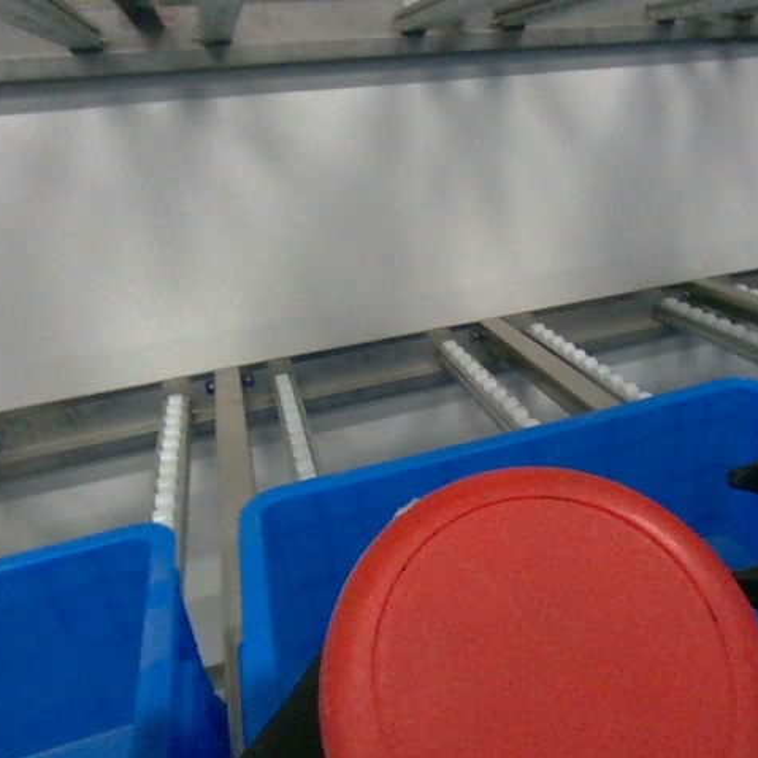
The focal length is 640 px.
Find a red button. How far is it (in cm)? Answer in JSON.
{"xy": [536, 614], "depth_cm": 7.6}
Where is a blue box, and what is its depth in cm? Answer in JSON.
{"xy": [671, 444], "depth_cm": 53.0}
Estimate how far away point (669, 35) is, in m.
1.136
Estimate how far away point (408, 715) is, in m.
0.072
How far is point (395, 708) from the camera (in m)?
0.073
